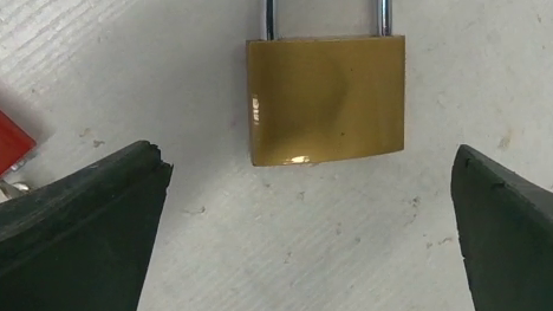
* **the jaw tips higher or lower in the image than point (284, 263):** Higher.
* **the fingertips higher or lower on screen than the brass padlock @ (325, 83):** Lower.
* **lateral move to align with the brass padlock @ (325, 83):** Right: 0.6 centimeters.
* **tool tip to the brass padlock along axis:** 5.3 centimeters.
